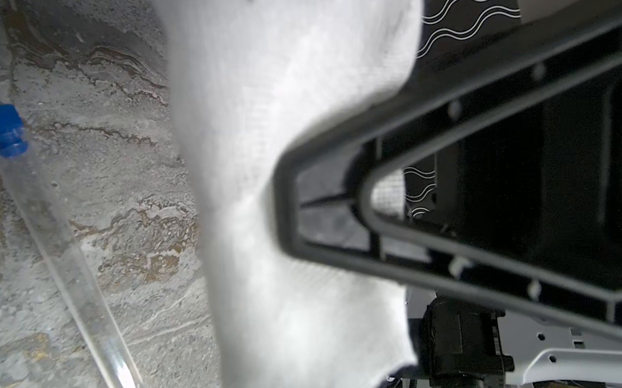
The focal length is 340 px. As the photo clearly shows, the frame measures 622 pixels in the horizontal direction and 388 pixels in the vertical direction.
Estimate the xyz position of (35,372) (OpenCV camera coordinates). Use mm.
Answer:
(-123, 75, 162)

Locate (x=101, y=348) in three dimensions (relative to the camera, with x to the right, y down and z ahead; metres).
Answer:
(-0.107, 0.075, 0.185)

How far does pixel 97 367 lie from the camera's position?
183 millimetres

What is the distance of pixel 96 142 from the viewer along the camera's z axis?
0.20 meters

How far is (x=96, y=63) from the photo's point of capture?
0.20 m

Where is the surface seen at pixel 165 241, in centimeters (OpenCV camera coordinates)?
(-9.3, 2.8, 22.4)

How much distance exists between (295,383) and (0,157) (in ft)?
0.57

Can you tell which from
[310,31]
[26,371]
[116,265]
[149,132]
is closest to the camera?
[310,31]

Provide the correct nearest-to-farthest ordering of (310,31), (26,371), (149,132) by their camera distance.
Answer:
(310,31)
(26,371)
(149,132)

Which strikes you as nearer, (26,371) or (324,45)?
(324,45)

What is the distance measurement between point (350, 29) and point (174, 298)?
0.689ft

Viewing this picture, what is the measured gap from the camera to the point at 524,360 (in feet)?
1.07

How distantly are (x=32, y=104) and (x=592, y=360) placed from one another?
45.4 cm

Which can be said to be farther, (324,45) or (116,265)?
(116,265)

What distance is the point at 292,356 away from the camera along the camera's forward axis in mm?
69

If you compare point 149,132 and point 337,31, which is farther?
point 149,132

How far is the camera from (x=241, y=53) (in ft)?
0.17

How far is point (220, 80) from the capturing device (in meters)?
0.05

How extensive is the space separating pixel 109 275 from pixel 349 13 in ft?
0.64

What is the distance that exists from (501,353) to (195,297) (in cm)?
29.6

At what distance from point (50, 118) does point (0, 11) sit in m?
0.05

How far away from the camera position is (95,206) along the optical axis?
0.19m

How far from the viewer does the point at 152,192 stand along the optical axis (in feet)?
0.73
